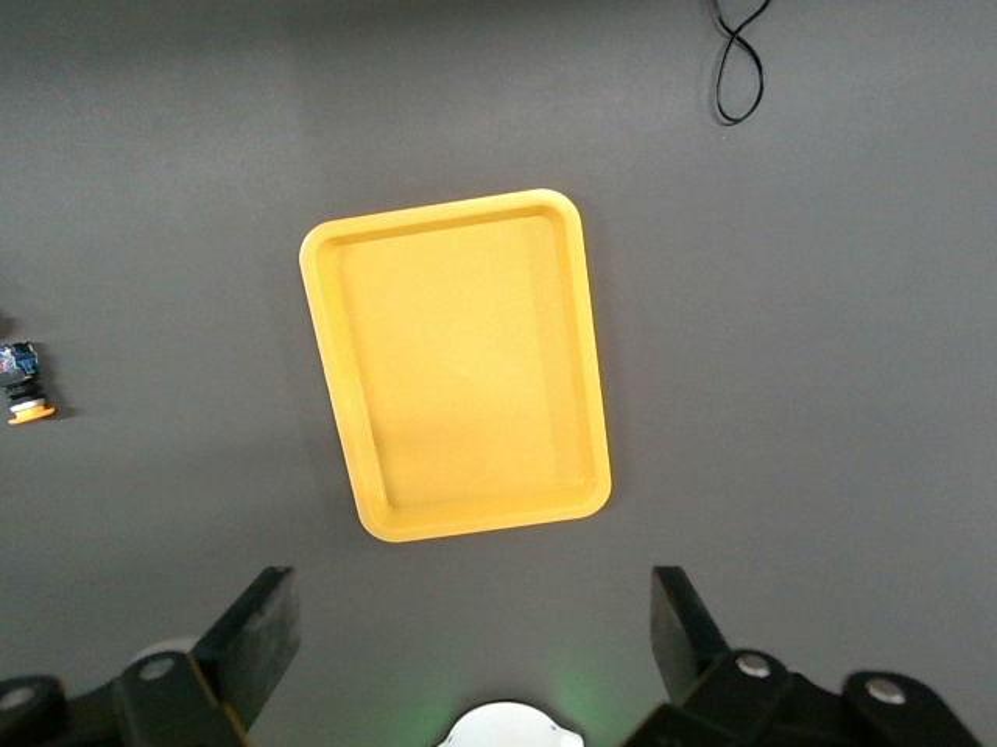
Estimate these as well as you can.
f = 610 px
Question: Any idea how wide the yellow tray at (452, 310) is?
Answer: 26.5 centimeters

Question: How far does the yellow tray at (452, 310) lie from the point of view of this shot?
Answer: 60.2 centimeters

